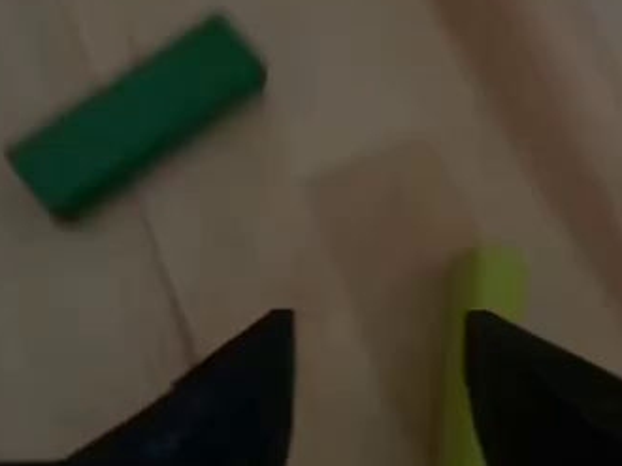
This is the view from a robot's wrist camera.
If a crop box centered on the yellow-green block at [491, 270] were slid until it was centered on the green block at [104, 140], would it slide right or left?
left
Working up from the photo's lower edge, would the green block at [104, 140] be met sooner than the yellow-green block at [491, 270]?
no
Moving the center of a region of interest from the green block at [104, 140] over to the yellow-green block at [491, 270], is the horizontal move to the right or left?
right
